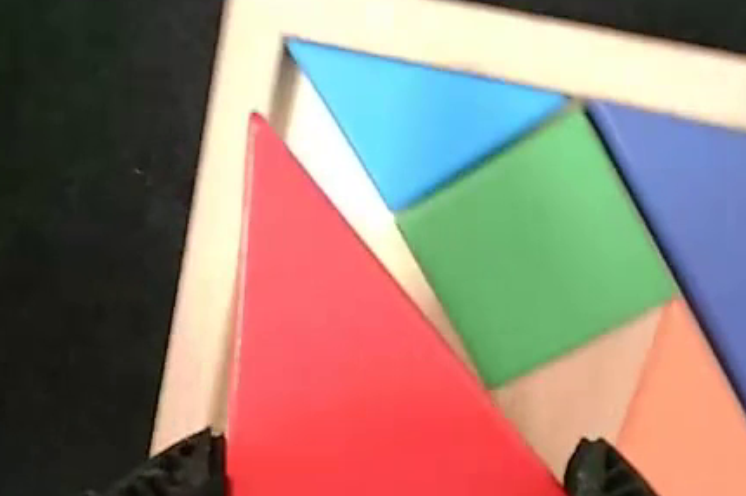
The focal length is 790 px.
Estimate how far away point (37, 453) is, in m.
0.17
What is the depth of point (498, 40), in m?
0.14
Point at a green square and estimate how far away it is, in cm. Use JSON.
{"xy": [536, 241], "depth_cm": 13.8}
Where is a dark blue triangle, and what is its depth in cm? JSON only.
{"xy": [727, 241], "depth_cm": 13.8}
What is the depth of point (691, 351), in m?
0.14
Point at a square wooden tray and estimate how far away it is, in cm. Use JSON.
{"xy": [450, 25], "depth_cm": 13.5}
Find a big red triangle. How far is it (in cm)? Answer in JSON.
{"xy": [346, 450], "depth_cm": 12.5}
